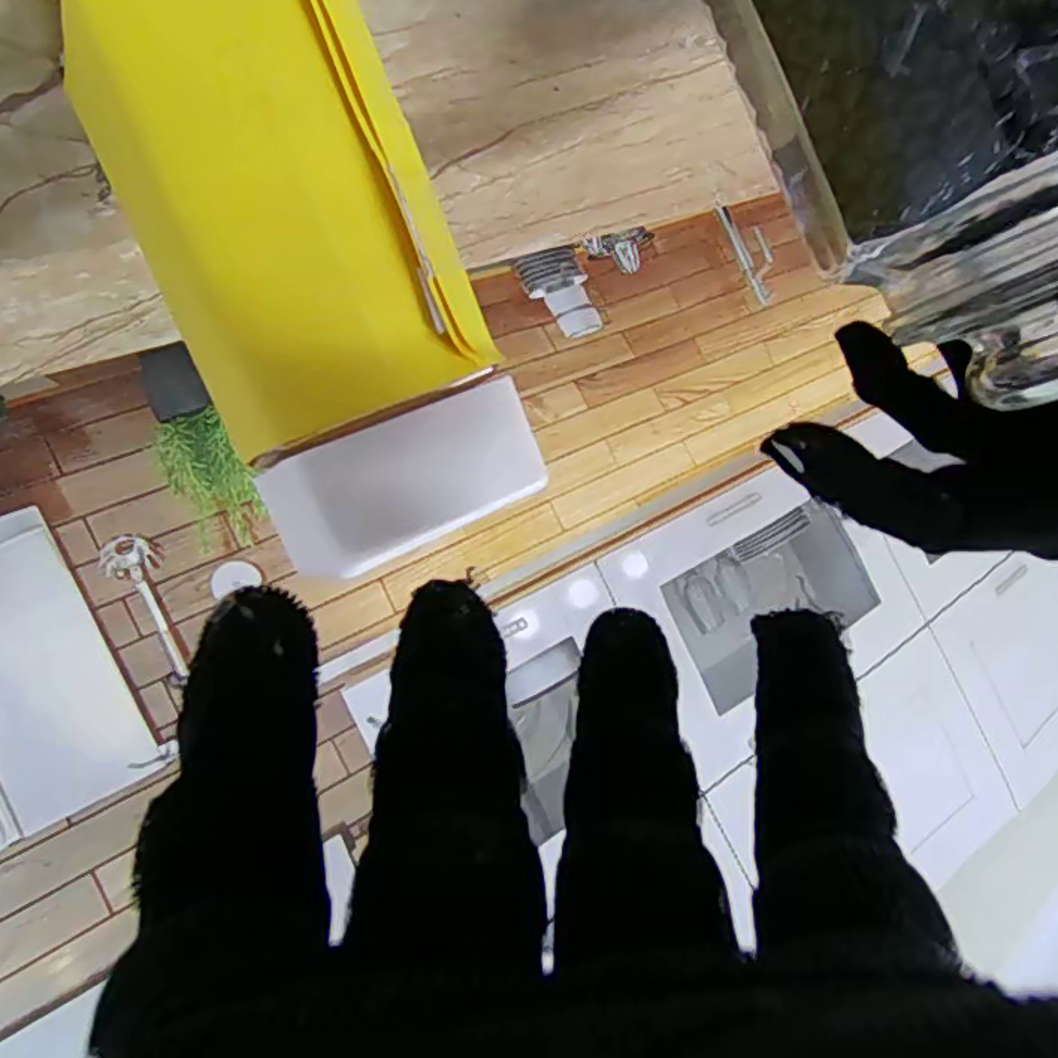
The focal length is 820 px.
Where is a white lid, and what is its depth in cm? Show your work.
Position in the image: (404, 489)
Edge pixels: (277, 530), (531, 431)
Span in the image = √((531 - 277)² + (530 - 431)²) = 273 px
Actual span ≈ 6.8 cm
Depth = focal length · actual span / span in the image = 820 · 6.8 / 273 = 20.4 cm
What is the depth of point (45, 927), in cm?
45.8
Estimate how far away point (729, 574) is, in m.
0.726
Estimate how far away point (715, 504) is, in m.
0.739
